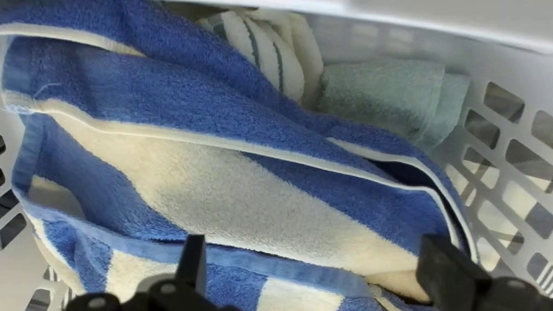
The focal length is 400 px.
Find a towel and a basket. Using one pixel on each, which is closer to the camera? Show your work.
Towel: pixel (173, 150), depth ~ 28.4 cm
Basket: pixel (511, 159), depth ~ 33.2 cm
Depths: 28.4 < 33.2
Closer to the camera: towel
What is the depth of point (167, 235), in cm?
30.3
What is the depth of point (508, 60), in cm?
30.8
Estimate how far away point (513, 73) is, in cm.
30.7
